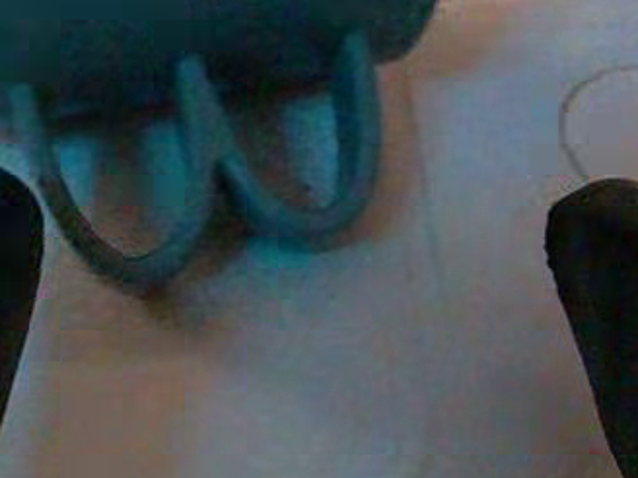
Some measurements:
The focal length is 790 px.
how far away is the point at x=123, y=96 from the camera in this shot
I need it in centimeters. 12.0 centimeters.
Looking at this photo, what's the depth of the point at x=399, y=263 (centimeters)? 12.3 centimeters.
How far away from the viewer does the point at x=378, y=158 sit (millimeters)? 128 millimeters.
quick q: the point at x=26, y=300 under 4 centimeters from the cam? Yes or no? No.
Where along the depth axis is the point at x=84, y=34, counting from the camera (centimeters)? 10.5 centimeters.
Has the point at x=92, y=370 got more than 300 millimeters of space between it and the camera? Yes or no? No.
